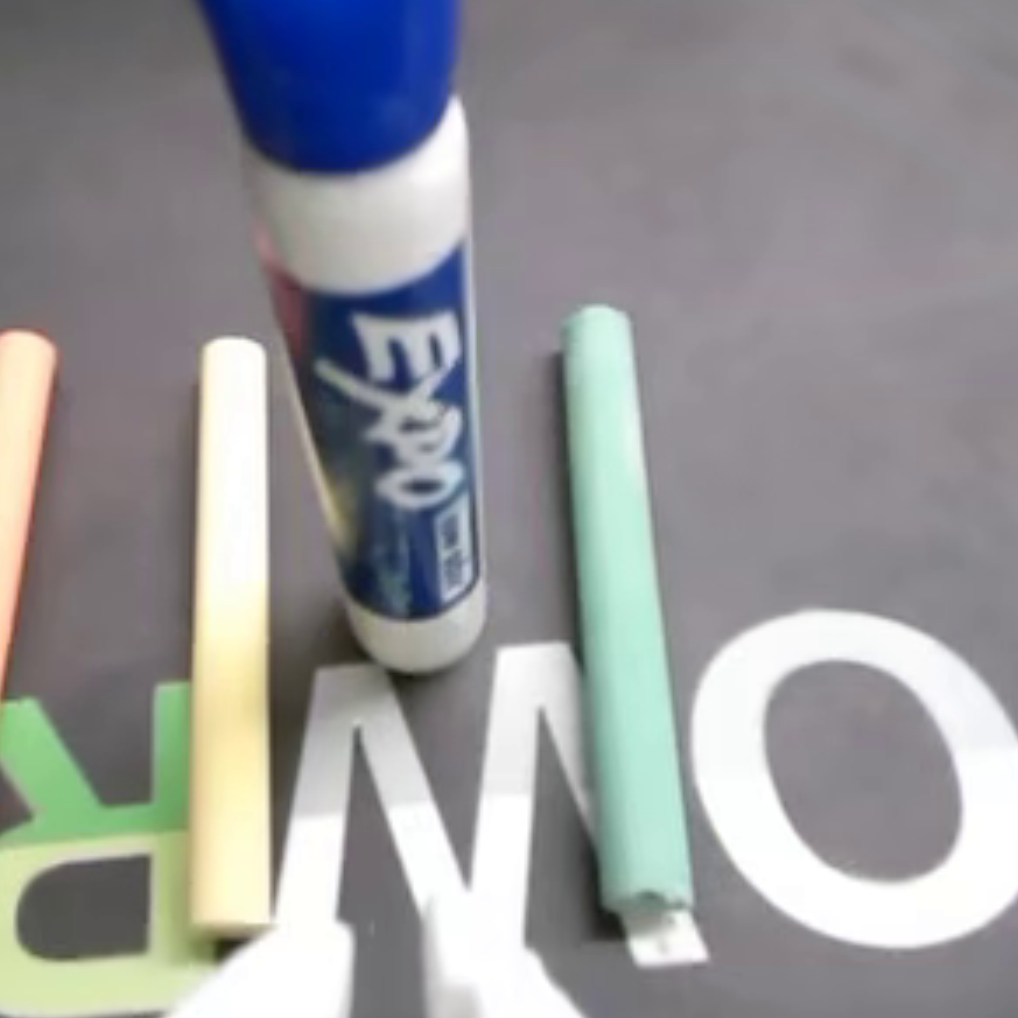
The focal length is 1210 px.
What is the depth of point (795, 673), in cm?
15.2
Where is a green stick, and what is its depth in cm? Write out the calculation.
Pixel: (627, 613)
Edges: (582, 310), (655, 964)
Size in the image = sqrt((655 - 582)^2 + (964 - 310)^2) = 658 px
Real size ≈ 8.4 cm
Distance from the camera = focal length * real size / size in the image = 1210 * 8.4 / 658 = 15.4 cm
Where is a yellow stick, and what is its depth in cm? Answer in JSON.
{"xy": [232, 627], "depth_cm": 15.4}
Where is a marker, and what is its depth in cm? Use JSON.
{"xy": [372, 365], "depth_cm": 9.9}
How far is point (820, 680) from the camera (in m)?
0.15
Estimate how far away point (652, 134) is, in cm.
20.4
